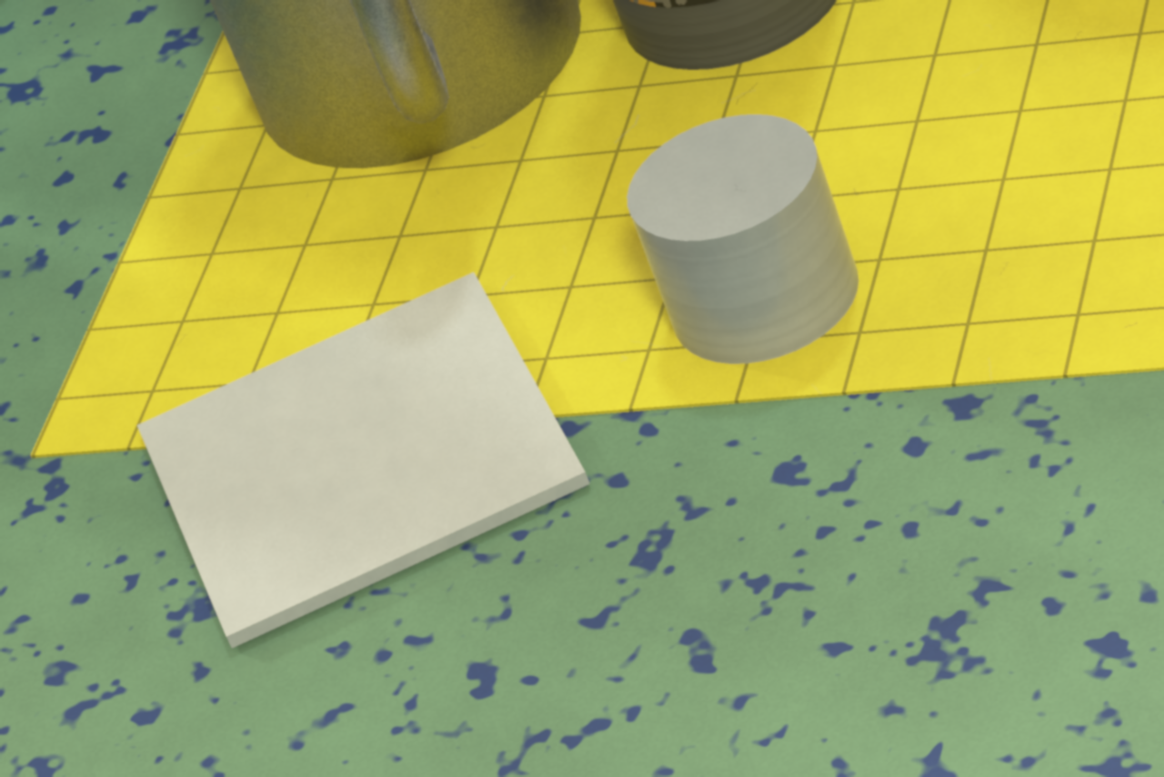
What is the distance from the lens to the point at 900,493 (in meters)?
0.76

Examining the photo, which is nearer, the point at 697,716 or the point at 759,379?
the point at 697,716

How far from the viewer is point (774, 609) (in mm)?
746

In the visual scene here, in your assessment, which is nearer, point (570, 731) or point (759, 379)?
point (570, 731)

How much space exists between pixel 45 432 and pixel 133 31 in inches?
5.00

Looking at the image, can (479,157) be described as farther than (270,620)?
Yes

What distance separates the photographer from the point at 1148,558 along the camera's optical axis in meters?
0.73

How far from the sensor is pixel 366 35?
81.4 cm

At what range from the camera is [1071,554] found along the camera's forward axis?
28.93 inches

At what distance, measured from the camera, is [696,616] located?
29.55 inches

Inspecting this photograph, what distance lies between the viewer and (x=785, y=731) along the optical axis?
724mm

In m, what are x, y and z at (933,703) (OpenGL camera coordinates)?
(0.055, -0.049, -0.718)

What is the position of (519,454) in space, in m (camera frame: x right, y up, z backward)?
(-0.011, -0.011, -0.791)

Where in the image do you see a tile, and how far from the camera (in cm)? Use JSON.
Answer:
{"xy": [358, 459], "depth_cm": 80.3}

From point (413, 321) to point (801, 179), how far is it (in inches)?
3.36

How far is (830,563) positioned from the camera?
75.1 cm

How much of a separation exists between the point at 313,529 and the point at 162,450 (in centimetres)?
4.4

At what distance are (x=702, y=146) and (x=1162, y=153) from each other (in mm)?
81
